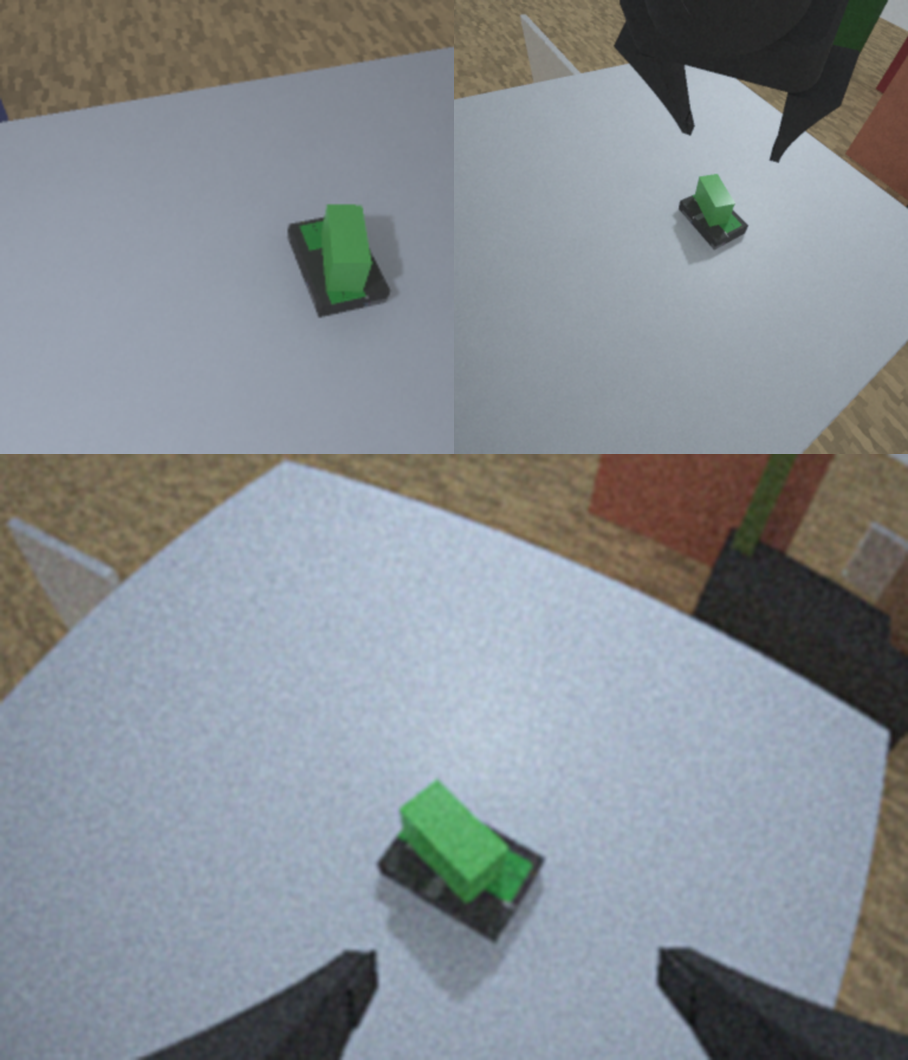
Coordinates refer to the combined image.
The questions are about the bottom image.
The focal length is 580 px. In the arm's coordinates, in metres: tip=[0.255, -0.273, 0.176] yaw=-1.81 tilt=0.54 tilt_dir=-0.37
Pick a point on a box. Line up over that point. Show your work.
Box: at (473, 911)
Going straight down, the gripper lands at: (473, 1035)
Offset right in the image ~ -0.001 m
Offset up in the image ~ 0.078 m
Image right, in the arm's axes = (cos(yaw), sin(yaw)) = (cos(-1.81), sin(-1.81)) = (-0.237, -0.972)
Image up, in the arm's axes = (-sin(yaw), cos(yaw)) = (0.972, -0.237)
Move = offset right * image right + offset up * image up = -0.001 * (-0.237, -0.972) + 0.078 * (0.972, -0.237) = (0.076, -0.018) m
Target = tip + move = (0.255, -0.273) + (0.076, -0.018) = (0.331, -0.291) m
Length of the move = sqrt(0.076**2 + (-0.018)**2) = 0.078 m
Lined up before the move (within 0.02 m)? 0.078 >= 0.02, so no
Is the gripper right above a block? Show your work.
Block: at (450, 841)
Going straight down, the gripper lands at: (473, 1035)
Offset right in the image ~ -0.018 m
Offset up in the image ~ 0.108 m
Image right, in the arm's axes = (cos(yaw), sin(yaw)) = (cos(-1.81), sin(-1.81)) = (-0.237, -0.972)
Image up, in the arm's axes = (-sin(yaw), cos(yaw)) = (0.972, -0.237)
Move = offset right * image right + offset up * image up = -0.018 * (-0.237, -0.972) + 0.108 * (0.972, -0.237) = (0.109, -0.008) m
Target = tip + move = (0.255, -0.273) + (0.109, -0.008) = (0.364, -0.281) m
Length of the move = sqrt(0.109**2 + (-0.008)**2) = 0.109 m
Lined up (within 0.02 m)? 0.109 >= 0.02, so no
